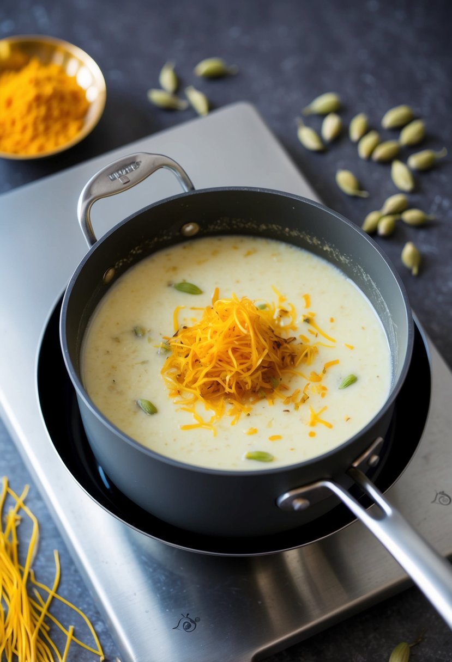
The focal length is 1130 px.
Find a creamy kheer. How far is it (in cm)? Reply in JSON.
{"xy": [267, 411], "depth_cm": 60.2}
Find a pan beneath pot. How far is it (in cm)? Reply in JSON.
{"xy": [191, 541], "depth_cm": 59.6}
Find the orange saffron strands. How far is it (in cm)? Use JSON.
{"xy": [230, 357], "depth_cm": 59.2}
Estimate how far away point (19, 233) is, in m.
0.72
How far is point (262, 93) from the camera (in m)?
0.88
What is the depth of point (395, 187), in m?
0.82
